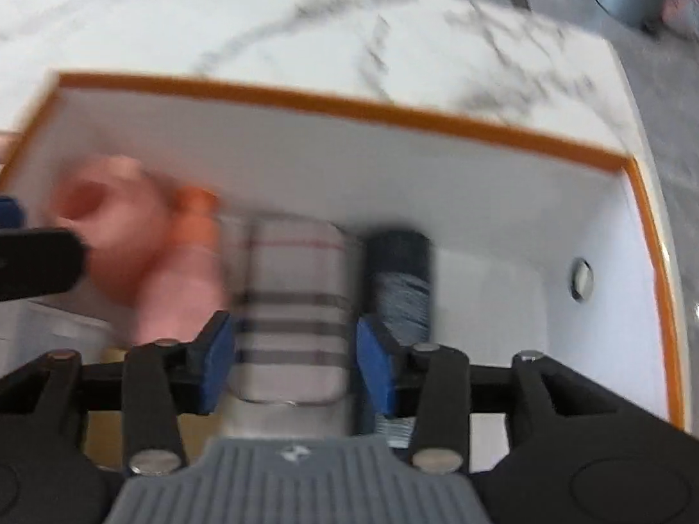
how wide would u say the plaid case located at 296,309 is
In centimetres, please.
5.7 cm
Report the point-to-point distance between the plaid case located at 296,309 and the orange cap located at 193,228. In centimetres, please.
7.2 cm
